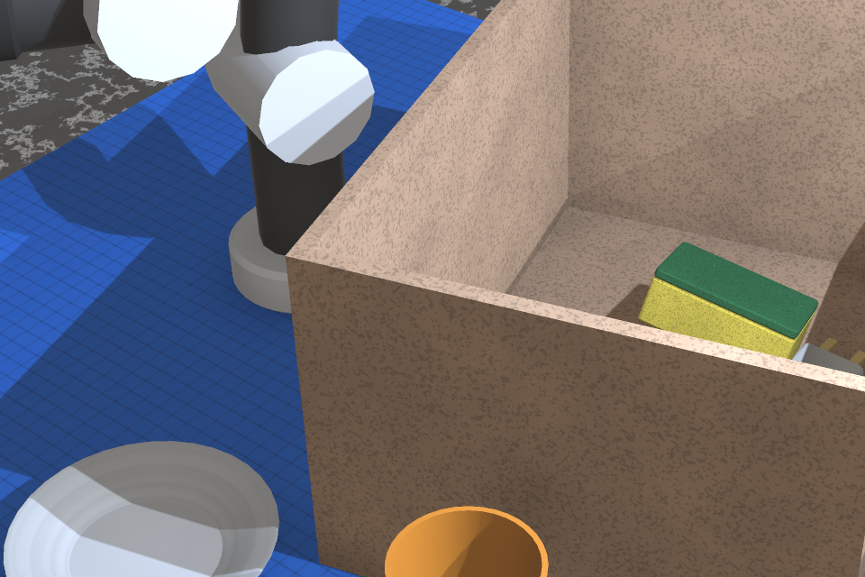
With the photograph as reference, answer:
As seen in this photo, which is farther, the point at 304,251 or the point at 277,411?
the point at 277,411

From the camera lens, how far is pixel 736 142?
117.0cm

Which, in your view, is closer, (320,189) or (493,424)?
(493,424)

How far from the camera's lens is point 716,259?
109.8 cm

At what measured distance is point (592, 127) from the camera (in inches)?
47.72

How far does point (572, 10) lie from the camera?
1163 mm

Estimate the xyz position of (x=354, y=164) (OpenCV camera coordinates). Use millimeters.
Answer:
(-61, -96, 1325)

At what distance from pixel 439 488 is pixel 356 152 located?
0.486 m

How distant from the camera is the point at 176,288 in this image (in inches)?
47.39

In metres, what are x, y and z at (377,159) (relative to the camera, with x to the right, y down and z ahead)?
(-0.030, -0.070, 0.922)

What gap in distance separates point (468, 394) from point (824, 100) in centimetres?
40.1

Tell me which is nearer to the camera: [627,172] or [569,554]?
[569,554]

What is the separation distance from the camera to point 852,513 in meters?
0.797

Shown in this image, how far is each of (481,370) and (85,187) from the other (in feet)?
1.856

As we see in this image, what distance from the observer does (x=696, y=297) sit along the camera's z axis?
1053mm

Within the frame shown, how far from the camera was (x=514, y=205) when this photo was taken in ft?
3.756

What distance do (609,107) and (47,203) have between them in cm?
43.5
